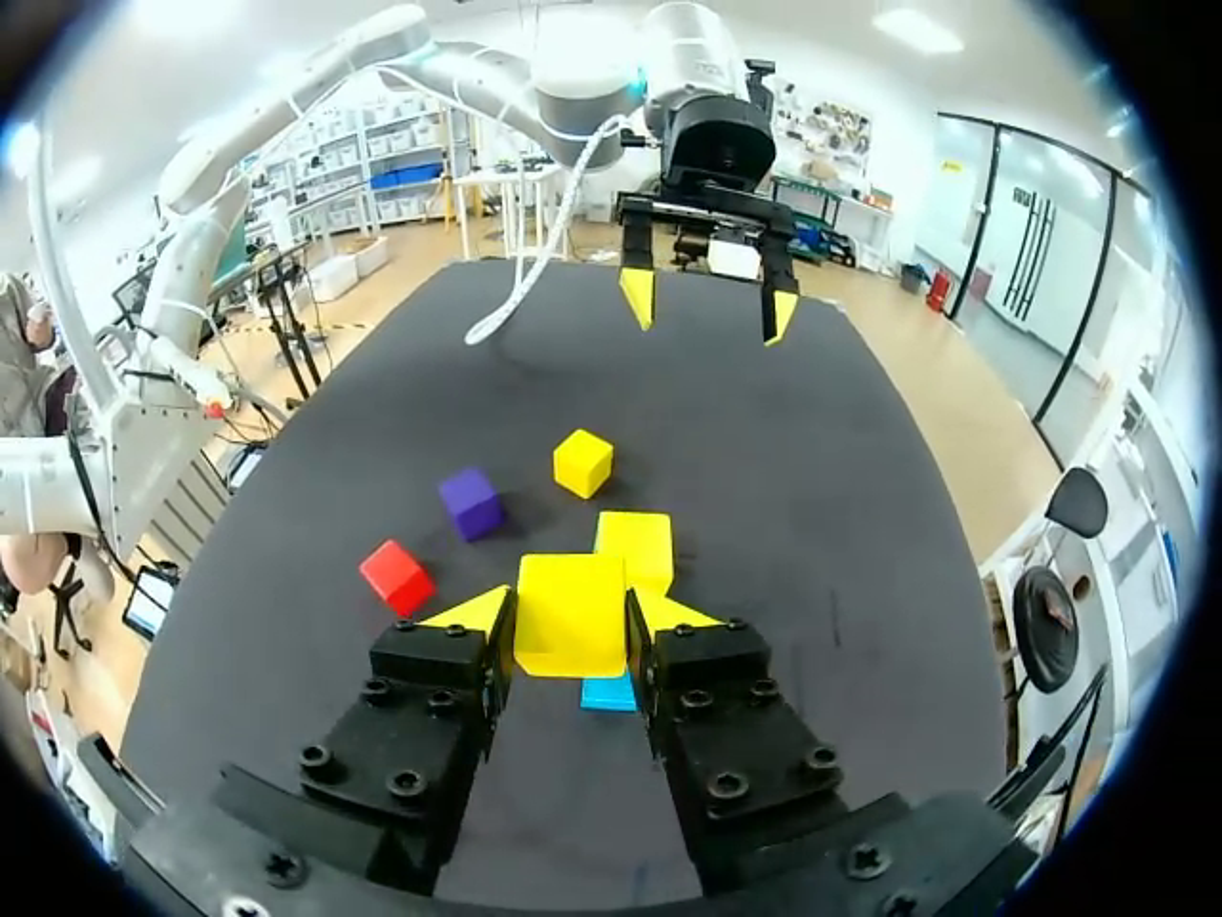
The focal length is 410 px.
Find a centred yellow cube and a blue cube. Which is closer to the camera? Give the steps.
Centred yellow cube: at (583, 457), depth ≈ 27.2 cm
Blue cube: at (468, 495), depth ≈ 24.6 cm
Depths: 24.6 < 27.2
Closer: blue cube
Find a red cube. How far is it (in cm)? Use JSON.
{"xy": [392, 572], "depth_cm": 20.4}
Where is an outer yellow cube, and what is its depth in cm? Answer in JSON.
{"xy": [634, 535], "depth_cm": 16.0}
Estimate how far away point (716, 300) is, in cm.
52.0
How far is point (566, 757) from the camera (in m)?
0.16
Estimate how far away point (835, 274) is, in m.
3.01
